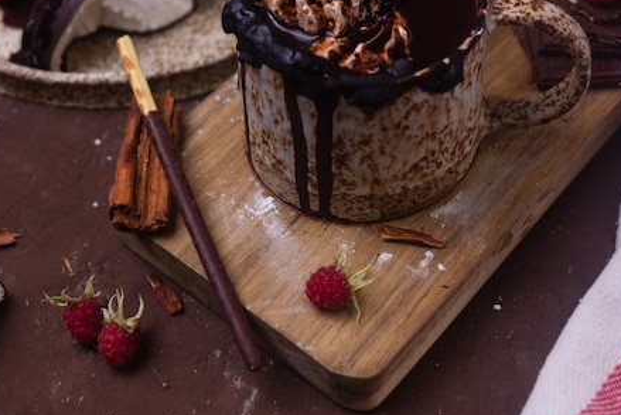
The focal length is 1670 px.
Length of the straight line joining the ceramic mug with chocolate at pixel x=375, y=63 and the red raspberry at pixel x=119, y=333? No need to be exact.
~0.12 meters
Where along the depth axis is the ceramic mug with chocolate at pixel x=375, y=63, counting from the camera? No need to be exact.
~0.52 meters
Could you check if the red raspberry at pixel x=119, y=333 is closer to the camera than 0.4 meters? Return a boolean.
false
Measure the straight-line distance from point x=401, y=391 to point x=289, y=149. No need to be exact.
~0.09 meters
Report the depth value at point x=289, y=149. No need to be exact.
~0.54 meters
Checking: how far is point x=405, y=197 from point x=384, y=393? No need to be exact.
~0.06 meters
